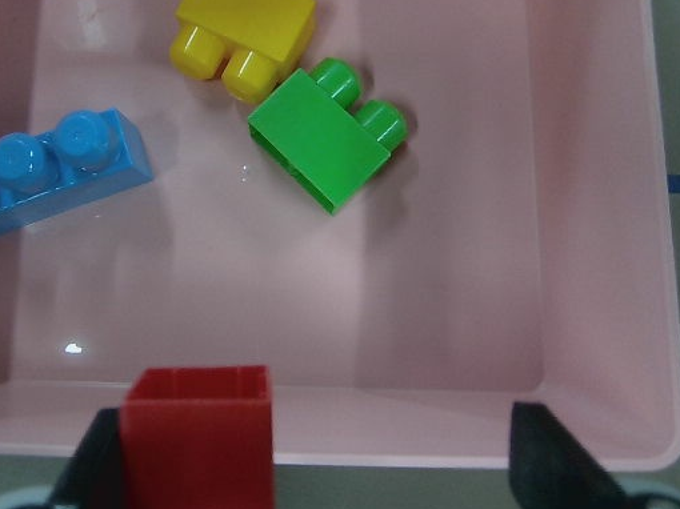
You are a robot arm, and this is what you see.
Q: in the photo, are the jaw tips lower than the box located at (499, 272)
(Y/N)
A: Y.
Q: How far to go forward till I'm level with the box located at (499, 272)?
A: 16.1 cm.
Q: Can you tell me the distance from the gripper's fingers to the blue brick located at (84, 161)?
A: 17.2 cm.
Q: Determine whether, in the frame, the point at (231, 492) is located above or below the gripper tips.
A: Below.
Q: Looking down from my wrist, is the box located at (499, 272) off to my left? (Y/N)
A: N.
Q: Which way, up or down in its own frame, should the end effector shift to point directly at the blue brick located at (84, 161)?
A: Up.
